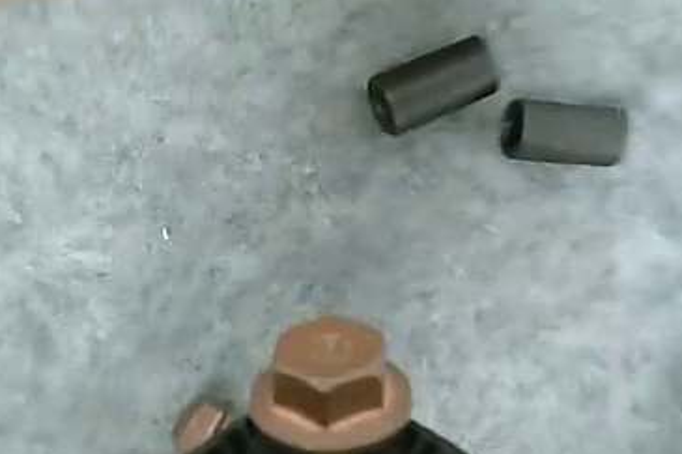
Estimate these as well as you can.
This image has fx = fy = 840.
- length the loose sleeves please
[a] 3.8 centimeters [b] 2.1 centimeters [c] 1.2 centimeters
- [a] 3.8 centimeters
- What width must the gripper clear to close on the loose sleeves?
- 1.8 centimeters
- Ranking the loose sleeves and the copper bolt by distance from the camera, which comes out farther?
[a] the loose sleeves [b] the copper bolt
- [a] the loose sleeves
